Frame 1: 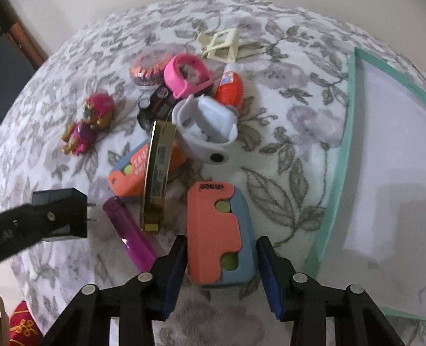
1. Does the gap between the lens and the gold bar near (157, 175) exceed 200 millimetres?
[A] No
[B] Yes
A
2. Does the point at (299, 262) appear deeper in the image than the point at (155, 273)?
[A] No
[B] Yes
B
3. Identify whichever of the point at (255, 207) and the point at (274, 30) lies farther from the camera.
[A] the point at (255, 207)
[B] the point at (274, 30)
B
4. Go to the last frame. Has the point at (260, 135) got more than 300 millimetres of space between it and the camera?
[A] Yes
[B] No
B
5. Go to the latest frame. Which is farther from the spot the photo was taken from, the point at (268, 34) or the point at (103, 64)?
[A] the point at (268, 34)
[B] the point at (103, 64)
B
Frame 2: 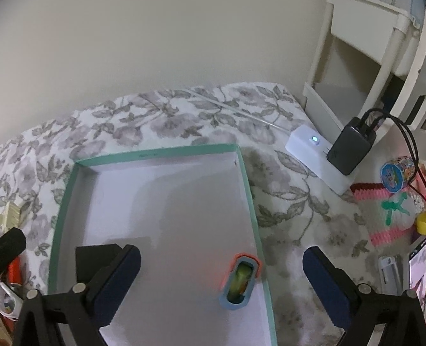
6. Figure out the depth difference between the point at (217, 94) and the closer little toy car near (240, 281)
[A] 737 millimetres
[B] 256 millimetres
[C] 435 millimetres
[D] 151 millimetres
B
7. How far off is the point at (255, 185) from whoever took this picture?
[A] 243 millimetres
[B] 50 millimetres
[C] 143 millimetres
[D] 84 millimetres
A
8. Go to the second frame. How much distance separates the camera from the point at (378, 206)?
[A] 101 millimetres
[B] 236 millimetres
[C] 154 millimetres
B
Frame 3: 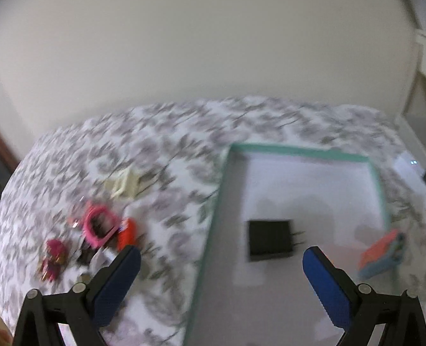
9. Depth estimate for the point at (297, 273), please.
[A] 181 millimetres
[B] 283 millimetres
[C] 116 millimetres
A
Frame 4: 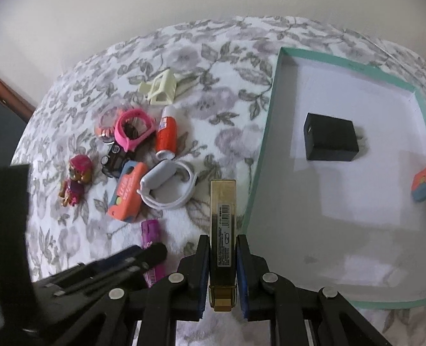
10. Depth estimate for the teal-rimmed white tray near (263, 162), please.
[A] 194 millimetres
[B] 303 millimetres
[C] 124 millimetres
A
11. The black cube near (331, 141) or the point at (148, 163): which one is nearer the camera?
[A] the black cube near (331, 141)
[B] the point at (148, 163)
A
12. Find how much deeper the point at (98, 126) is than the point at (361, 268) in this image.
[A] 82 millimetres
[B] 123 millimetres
B
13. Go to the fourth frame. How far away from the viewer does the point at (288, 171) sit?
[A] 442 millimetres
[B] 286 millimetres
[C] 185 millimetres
C
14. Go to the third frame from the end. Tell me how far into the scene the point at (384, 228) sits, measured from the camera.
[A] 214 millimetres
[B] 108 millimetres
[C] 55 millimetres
A
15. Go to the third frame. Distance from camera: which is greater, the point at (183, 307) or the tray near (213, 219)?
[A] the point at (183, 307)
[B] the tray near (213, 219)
B
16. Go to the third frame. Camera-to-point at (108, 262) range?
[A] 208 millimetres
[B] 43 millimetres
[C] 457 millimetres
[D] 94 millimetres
A
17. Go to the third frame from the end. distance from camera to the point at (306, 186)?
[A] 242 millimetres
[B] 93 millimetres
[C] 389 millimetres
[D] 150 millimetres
A
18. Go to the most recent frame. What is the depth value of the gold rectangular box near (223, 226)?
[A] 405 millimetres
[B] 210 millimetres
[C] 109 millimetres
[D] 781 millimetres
C
